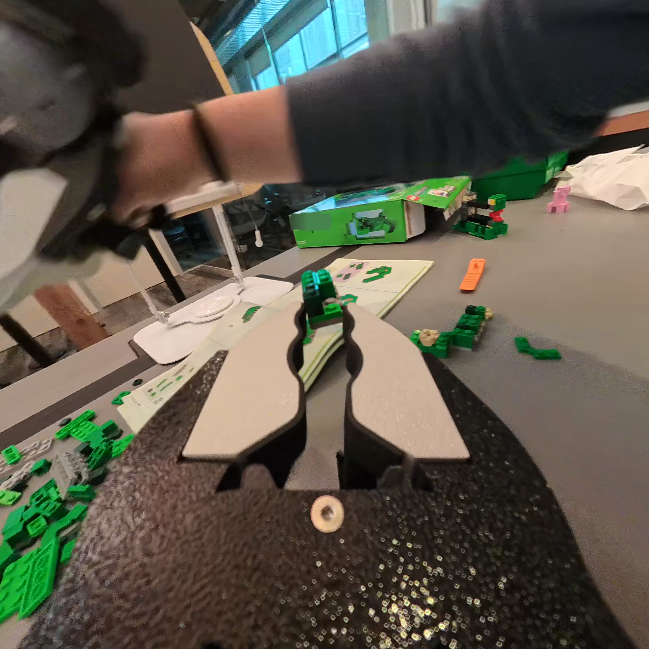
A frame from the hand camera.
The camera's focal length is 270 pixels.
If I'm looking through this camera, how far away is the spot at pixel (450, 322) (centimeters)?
27 centimeters

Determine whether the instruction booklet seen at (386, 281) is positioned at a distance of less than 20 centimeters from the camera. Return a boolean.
False

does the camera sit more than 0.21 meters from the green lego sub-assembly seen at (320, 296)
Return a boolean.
False

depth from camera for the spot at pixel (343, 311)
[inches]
5 inches

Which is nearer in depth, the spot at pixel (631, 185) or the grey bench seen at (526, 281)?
The grey bench seen at (526, 281)

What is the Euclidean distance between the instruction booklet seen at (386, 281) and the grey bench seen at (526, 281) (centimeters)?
16 centimeters

